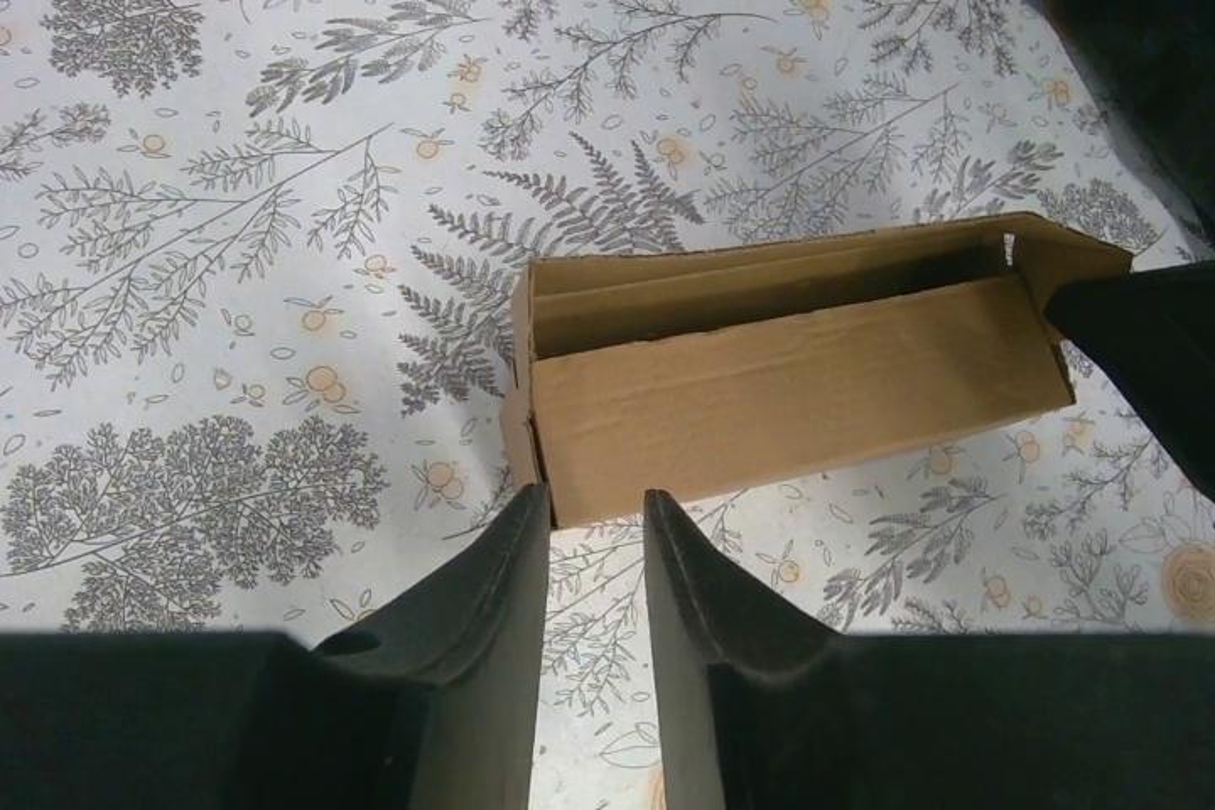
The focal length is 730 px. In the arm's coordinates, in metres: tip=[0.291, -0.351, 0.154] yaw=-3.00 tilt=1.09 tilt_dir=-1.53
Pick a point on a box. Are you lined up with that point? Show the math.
Box: pixel (743, 367)
Spot straight below the gripper: (564, 520)
Offset right in the picture ≈ 0.053 m
Offset up in the picture ≈ 0.046 m
Picture right, in the arm's axes = (cos(yaw), sin(yaw)) = (cos(-3.00), sin(-3.00)) = (-0.990, -0.141)
Picture up, in the arm's axes = (-sin(yaw), cos(yaw)) = (0.141, -0.990)
Move = offset right × picture right + offset up × picture up = 0.053 × (-0.990, -0.141) + 0.046 × (0.141, -0.990) = (-0.046, -0.053) m
Goal = tip + move = (0.291, -0.351) + (-0.046, -0.053) = (0.245, -0.404) m
Length of the move = √((-0.046)² + (-0.053)²) = 0.070 m
Lined up (within 0.02 m)? 0.070 ≥ 0.02, so no
